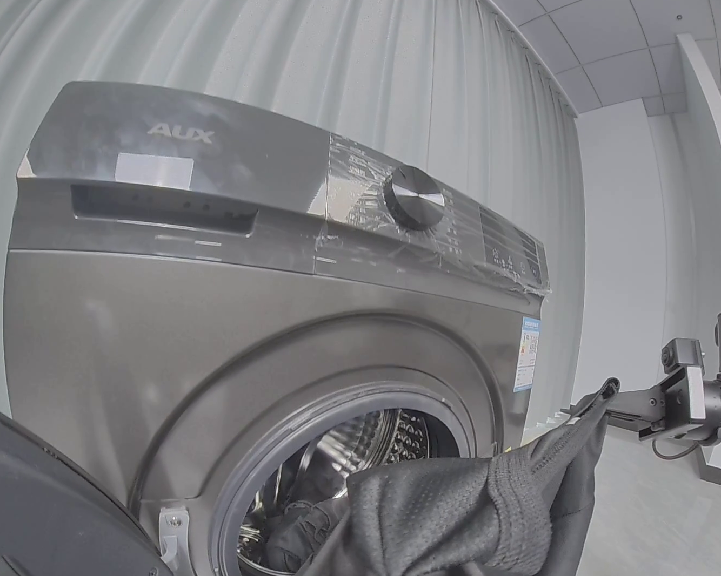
distance camera to pixel [434, 86]: 43 inches
depth of pixel [238, 481]: 7 inches
camera proximity pixel [281, 329] vs pixel [444, 131]: pixel [281, 329]
